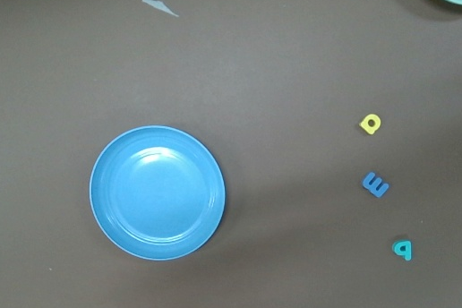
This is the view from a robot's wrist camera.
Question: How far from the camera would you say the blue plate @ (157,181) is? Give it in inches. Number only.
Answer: 20.4

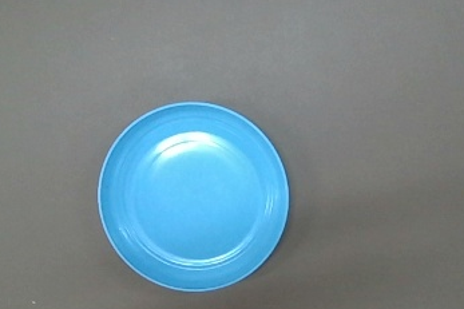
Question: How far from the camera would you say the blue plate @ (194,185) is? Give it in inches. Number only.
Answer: 21.7

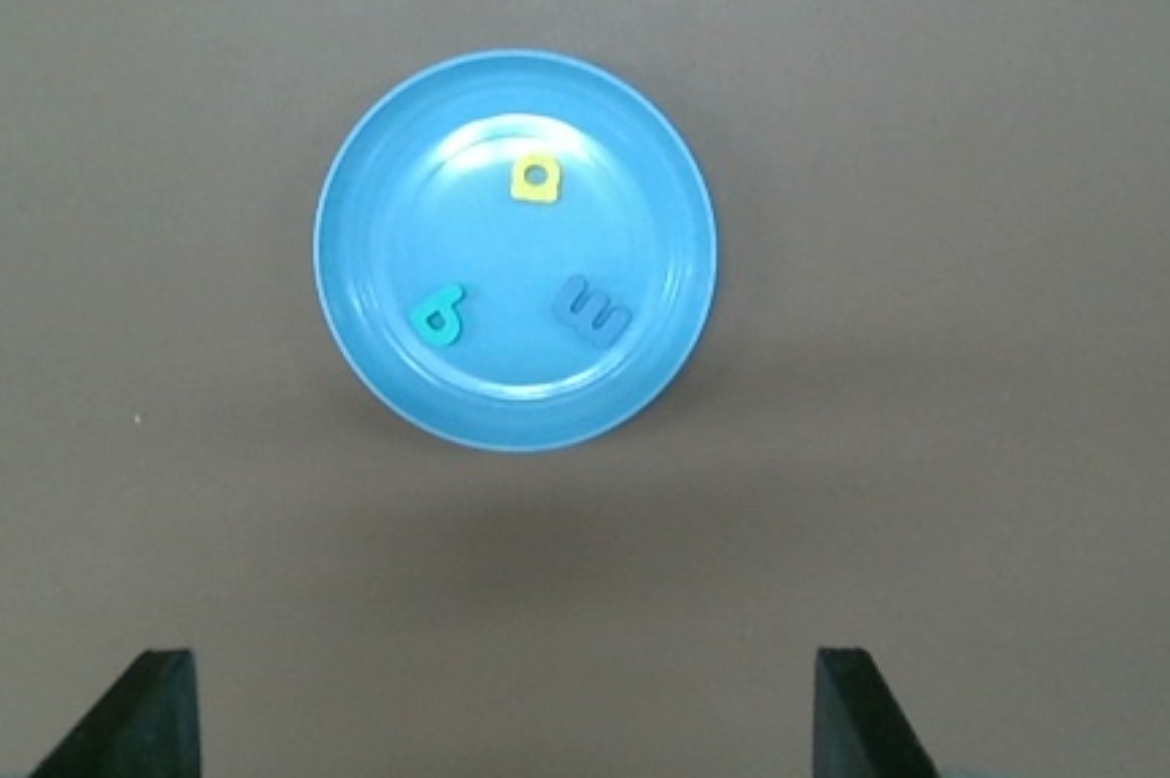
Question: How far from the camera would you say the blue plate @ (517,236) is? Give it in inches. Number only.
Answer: 20.9

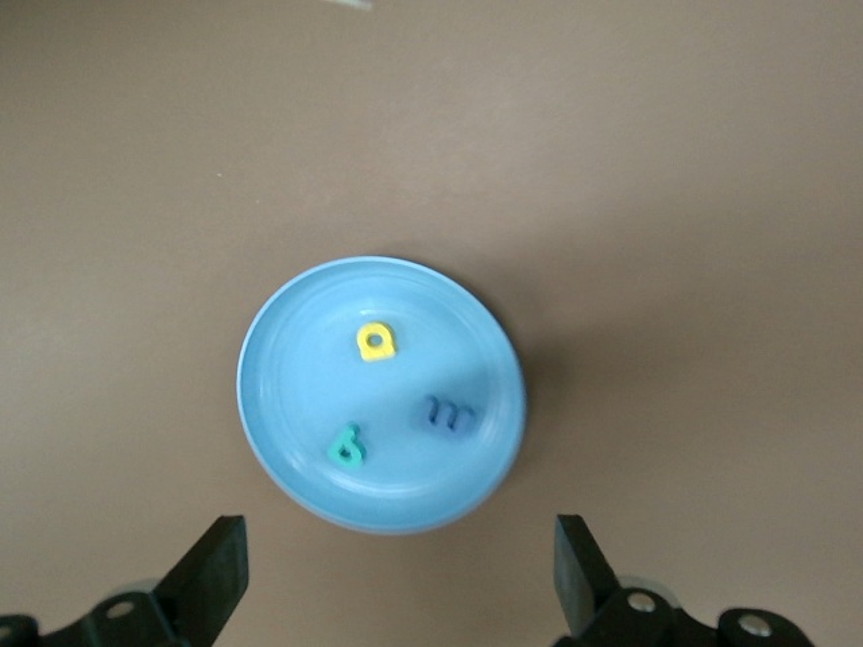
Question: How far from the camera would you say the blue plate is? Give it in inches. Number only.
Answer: 14.5

